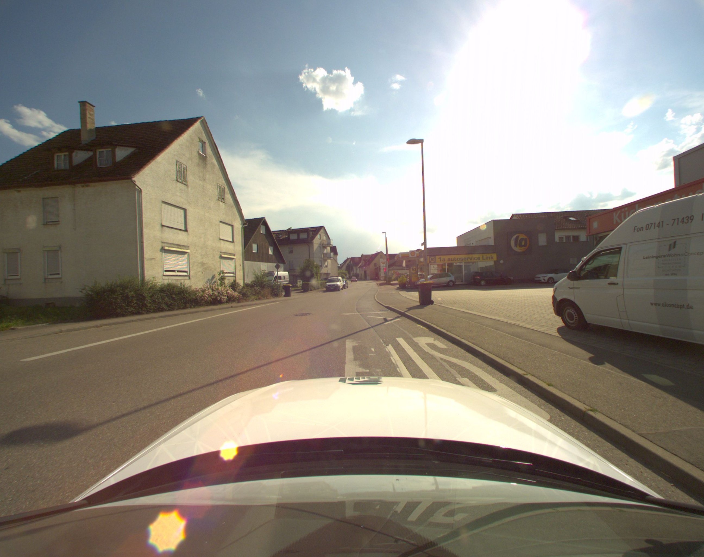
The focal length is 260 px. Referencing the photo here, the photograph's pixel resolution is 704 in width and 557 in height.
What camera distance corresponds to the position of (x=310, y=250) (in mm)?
51778

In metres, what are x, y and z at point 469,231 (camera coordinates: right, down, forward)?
(15.55, -6.14, 36.45)

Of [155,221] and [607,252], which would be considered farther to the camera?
[155,221]

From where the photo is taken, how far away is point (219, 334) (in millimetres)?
7543

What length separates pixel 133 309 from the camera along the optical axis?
11.7m

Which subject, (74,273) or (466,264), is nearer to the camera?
(74,273)

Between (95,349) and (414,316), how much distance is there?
28.5ft

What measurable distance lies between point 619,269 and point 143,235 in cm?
1826

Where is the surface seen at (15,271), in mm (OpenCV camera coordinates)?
(-18144, -306, 14004)

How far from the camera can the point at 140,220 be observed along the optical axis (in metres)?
13.5

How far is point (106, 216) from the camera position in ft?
44.2

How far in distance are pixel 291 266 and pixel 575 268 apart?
165 feet

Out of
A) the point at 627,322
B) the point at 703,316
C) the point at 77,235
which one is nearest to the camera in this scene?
the point at 703,316

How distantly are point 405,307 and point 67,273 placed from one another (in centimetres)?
1738

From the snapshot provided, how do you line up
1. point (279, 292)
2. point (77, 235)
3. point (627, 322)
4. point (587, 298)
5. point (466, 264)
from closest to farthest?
1. point (627, 322)
2. point (587, 298)
3. point (77, 235)
4. point (279, 292)
5. point (466, 264)

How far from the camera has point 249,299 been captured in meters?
18.5

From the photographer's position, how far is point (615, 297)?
494 centimetres

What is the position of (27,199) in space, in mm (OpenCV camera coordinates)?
(-17362, -4034, 13869)

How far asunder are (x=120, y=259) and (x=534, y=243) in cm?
3493

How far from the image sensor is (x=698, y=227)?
3.76m

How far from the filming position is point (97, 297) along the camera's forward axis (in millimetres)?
11413

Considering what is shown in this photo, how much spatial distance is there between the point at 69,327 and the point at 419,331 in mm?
11632

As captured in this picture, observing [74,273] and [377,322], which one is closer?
[377,322]
